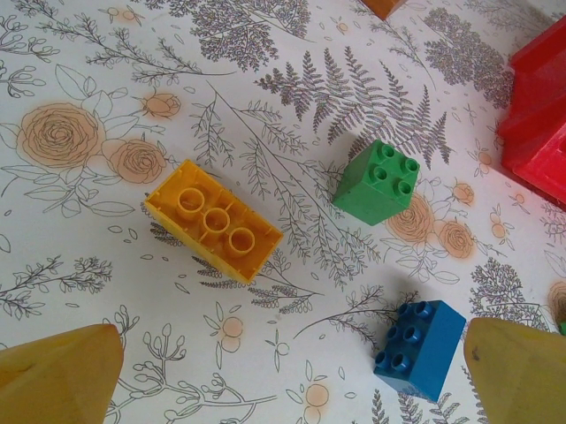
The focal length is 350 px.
To reach the yellow block seen at x=212, y=221, does the green block seen at x=378, y=181 need to go left or right, judging by the image?
Left
Toward the green block seen at x=378, y=181, does the blue block seen at x=420, y=349 need to move up or down in the image?
Up
In the wrist camera's frame, what's the left/right, up/down and forward/back translation from the blue block seen at x=420, y=349 to the yellow block seen at x=212, y=221?
Left: 4.2 inches, up: 2.6 inches, forward: 0.1 inches
